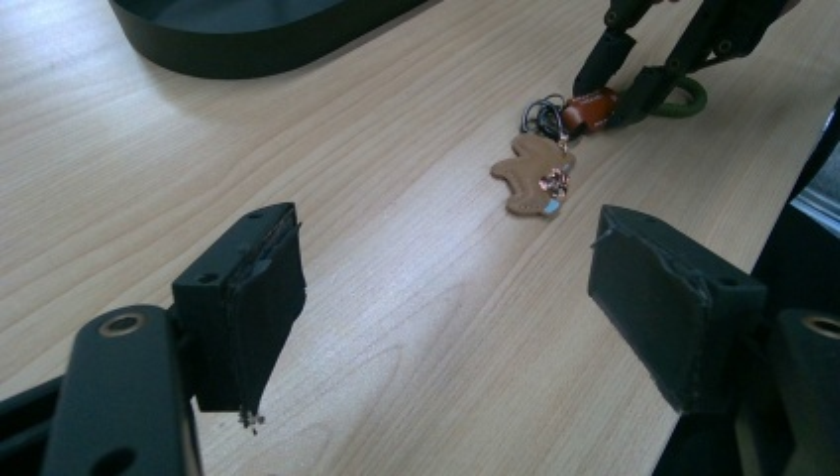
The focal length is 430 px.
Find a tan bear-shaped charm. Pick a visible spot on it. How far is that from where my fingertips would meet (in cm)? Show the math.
Where the fingertips would meet: at (439, 219), depth ~ 10.8 cm
Tan bear-shaped charm: at (535, 173), depth ~ 23.2 cm
Ahead = object depth - fingertip depth = 23.2 - 10.8 = 12.4 cm
Right of the fingertips ~ 5.8 cm
Down from the fingertips ~ -3.0 cm
Straight-line distance = sqrt(ahead**2 + right**2 + down**2) = sqrt(12.4**2 + 5.8**2 + (-3.0)**2) = 14.0 cm
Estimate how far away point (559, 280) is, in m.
0.199
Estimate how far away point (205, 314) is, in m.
0.072
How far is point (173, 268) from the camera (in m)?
0.185
